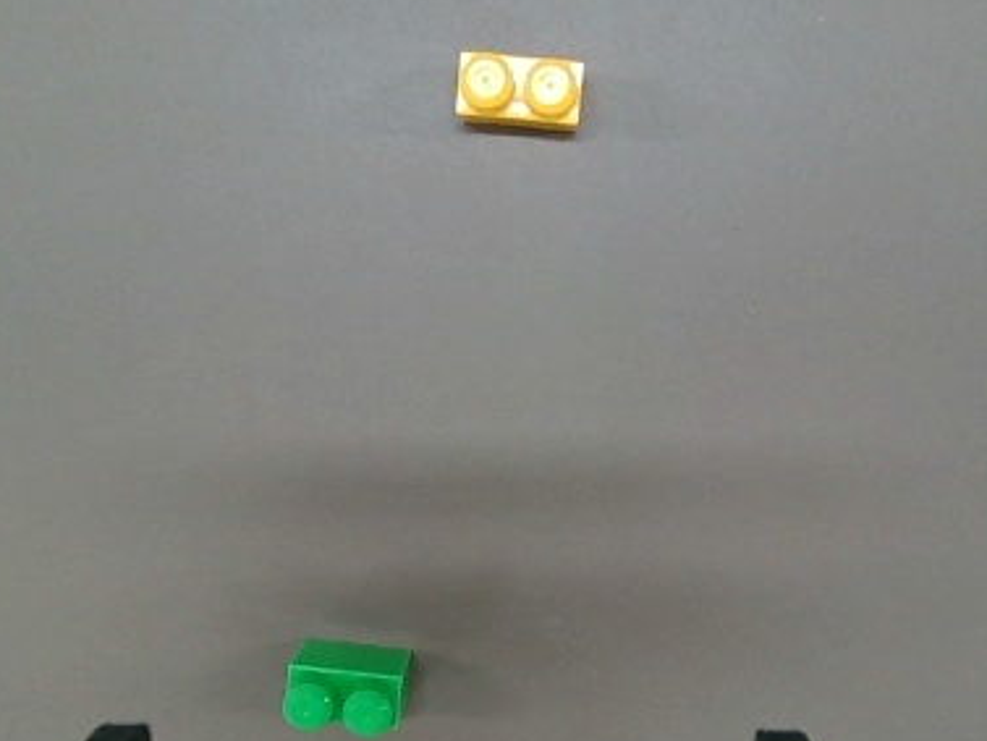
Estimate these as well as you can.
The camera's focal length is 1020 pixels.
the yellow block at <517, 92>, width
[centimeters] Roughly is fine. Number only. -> 3
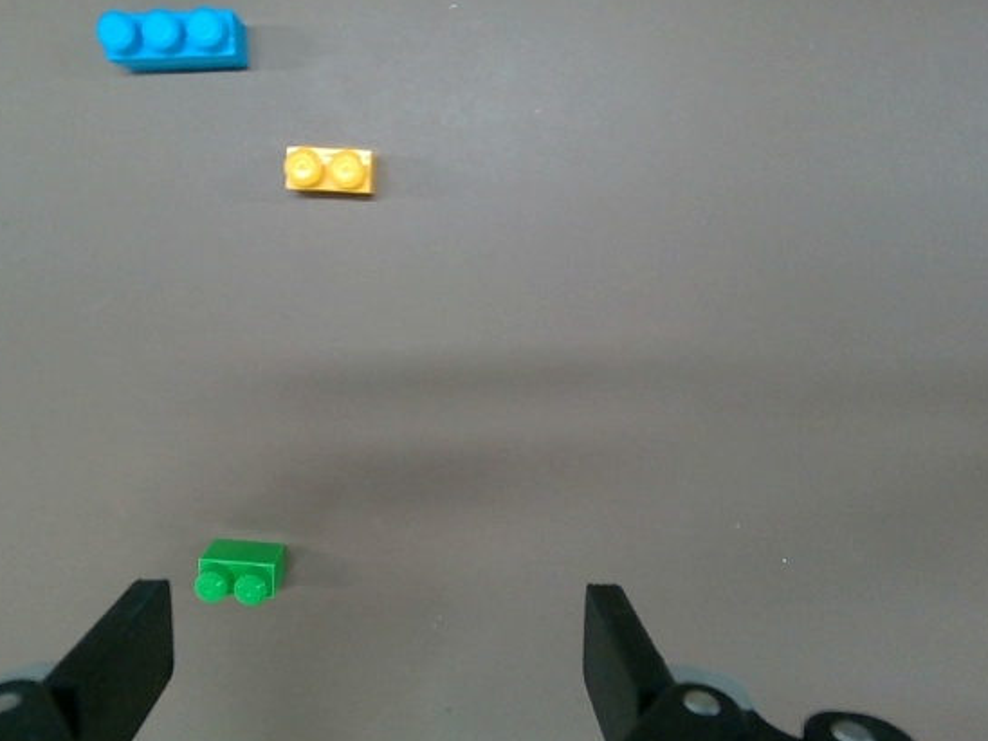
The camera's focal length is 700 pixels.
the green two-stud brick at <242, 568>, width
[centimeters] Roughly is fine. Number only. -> 7
